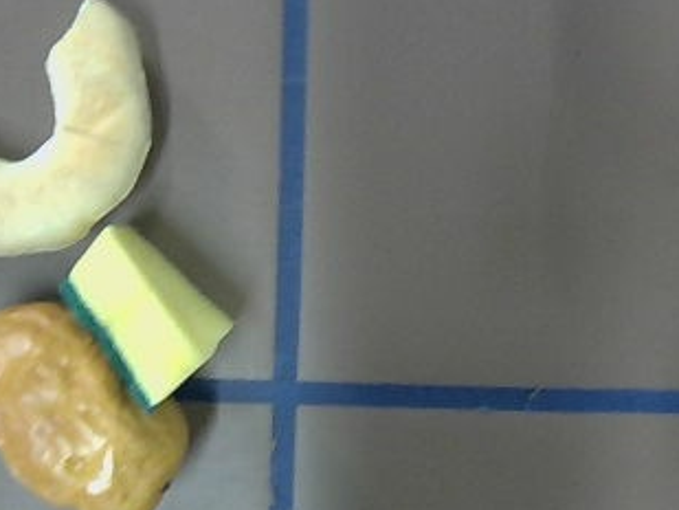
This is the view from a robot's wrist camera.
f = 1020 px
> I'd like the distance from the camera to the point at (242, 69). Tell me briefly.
The point at (242, 69) lies at roughly 39.9 cm from the camera.
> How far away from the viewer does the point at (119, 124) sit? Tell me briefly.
The distance between the lens and the point at (119, 124) is 37.7 cm.
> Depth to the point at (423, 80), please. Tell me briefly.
The estimated depth of the point at (423, 80) from the camera is 39.7 cm.
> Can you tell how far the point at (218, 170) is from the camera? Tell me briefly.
The distance between the lens and the point at (218, 170) is 40.0 cm.
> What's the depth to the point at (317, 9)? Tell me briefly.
The point at (317, 9) lies at roughly 39.7 cm from the camera.
